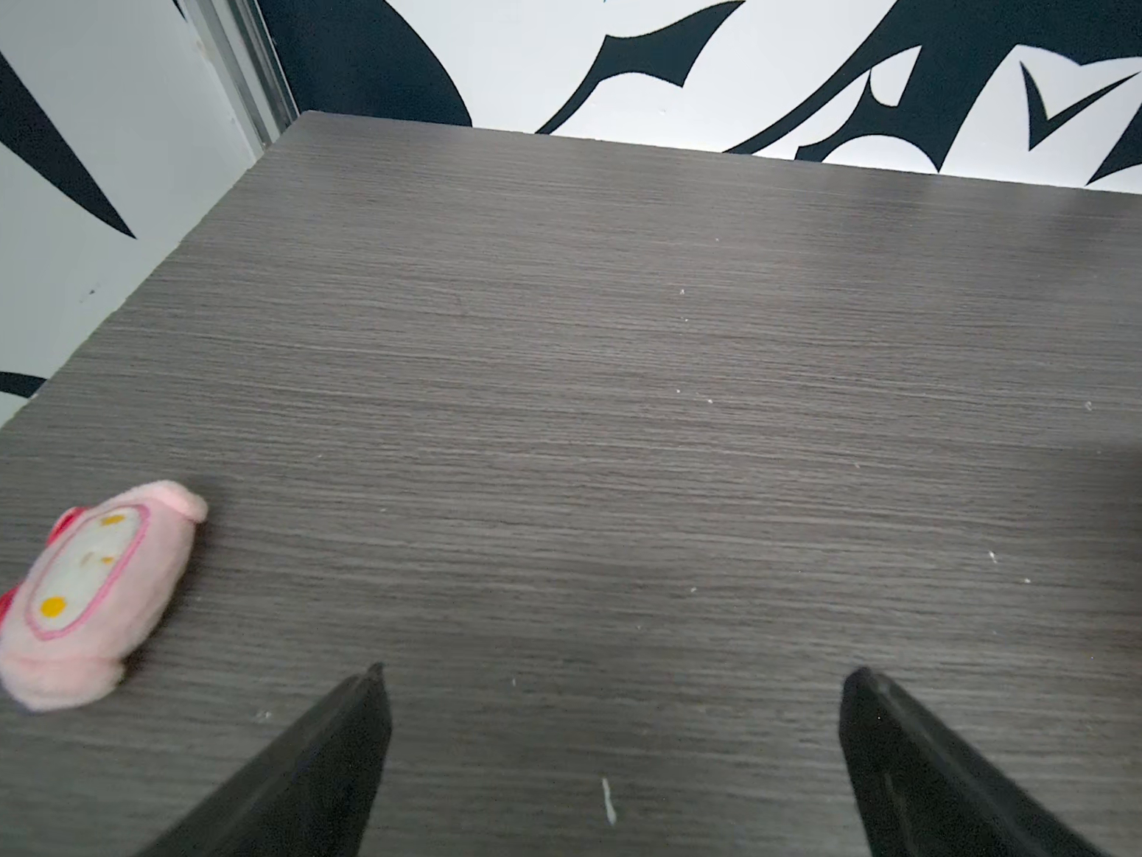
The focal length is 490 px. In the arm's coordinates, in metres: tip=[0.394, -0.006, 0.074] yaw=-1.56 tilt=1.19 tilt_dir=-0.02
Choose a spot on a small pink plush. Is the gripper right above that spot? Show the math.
Small pink plush: at (92, 598)
Spot straight below the gripper: (589, 767)
Offset right in the picture ≈ -0.141 m
Offset up in the picture ≈ 0.034 m
Picture right, in the arm's axes = (cos(yaw), sin(yaw)) = (cos(-1.56), sin(-1.56)) = (0.011, -1.000)
Picture up, in the arm's axes = (-sin(yaw), cos(yaw)) = (1.000, 0.011)
Move = offset right · picture right + offset up · picture up = -0.141 · (0.011, -1.000) + 0.034 · (1.000, 0.011) = (0.032, 0.141) m
Target = tip + move = (0.394, -0.006) + (0.032, 0.141) = (0.426, 0.135) m
Distance to move = √(0.032² + 0.141²) = 0.145 m
Lined up (within 0.02 m)? 0.145 ≥ 0.02, so no
